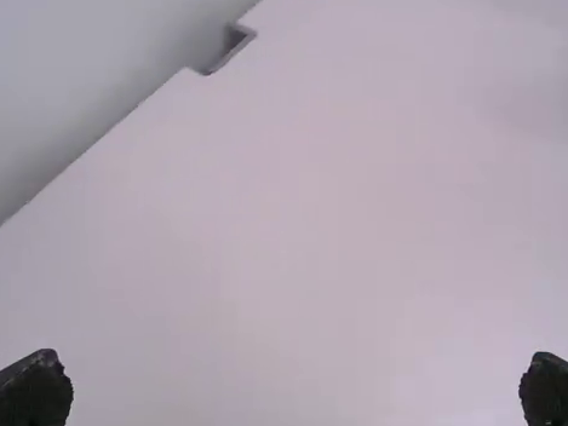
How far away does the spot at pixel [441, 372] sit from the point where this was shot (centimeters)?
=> It's about 25.6cm away.
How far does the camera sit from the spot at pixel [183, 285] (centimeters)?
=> 30.7cm, roughly.
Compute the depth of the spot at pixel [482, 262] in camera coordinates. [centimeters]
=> Somewhere near 28.4cm.
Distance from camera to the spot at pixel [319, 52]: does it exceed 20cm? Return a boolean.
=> True
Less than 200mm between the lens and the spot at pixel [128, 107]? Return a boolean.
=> False
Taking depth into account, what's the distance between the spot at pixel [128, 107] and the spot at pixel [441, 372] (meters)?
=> approx 0.333m
